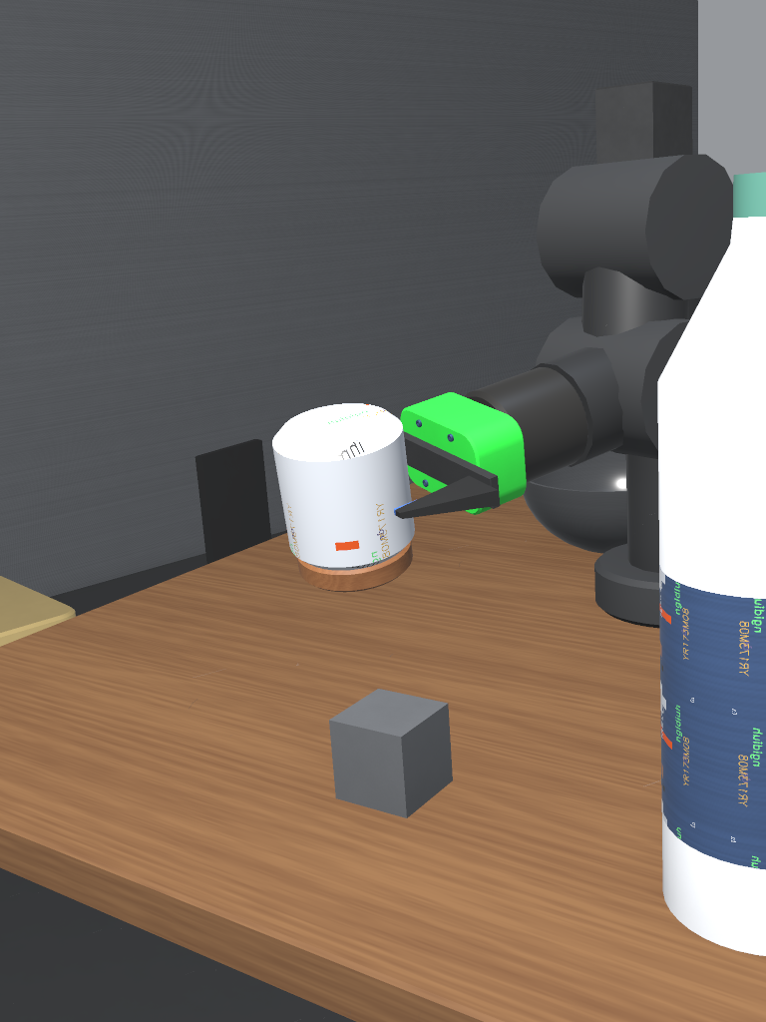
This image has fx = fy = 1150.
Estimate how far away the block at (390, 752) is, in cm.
64.9
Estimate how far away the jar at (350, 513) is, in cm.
69.5
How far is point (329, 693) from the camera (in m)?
0.770
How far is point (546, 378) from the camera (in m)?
0.745
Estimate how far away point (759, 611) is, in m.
0.439
